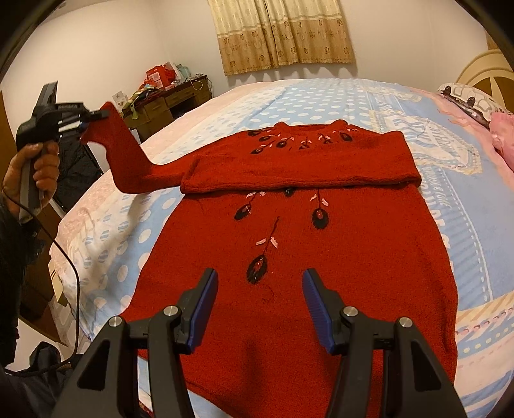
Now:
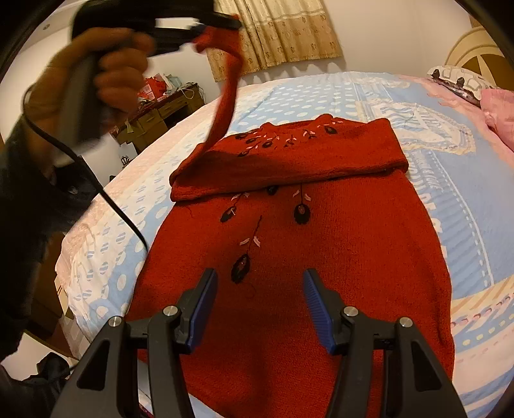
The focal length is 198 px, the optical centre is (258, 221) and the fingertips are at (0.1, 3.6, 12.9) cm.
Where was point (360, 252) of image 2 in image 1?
[375, 261]
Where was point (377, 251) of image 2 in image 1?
[391, 262]
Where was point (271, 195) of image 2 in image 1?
[288, 197]
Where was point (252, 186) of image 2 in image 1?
[267, 186]
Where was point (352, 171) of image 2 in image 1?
[369, 181]
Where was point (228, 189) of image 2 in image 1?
[242, 186]
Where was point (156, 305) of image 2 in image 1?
[161, 301]
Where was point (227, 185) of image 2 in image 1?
[241, 182]
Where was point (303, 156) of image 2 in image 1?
[318, 160]
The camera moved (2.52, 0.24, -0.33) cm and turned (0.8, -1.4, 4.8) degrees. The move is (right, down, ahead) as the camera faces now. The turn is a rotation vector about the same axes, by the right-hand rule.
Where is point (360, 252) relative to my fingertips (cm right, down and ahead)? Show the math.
Match in image 1: (375, 261)
Lens distortion: too large to triangulate
Depth by eye ≈ 15.9 cm
Right of the camera ≈ 9.1 cm
Down from the camera ≈ 2.8 cm
Offset = (right, down, depth) - fingertips = (9.1, 2.8, 15.9) - (0.1, 3.6, 12.9) = (9.0, -0.8, 3.0) cm
Between the fingers? no
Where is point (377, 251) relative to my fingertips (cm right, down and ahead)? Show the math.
Match in image 1: (391, 262)
Lens distortion: too large to triangulate
Depth by eye ≈ 15.1 cm
Right of the camera ≈ 10.5 cm
Down from the camera ≈ 2.7 cm
Offset = (right, down, depth) - fingertips = (10.5, 2.7, 15.1) - (0.1, 3.6, 12.9) = (10.4, -0.9, 2.2) cm
Between the fingers? no
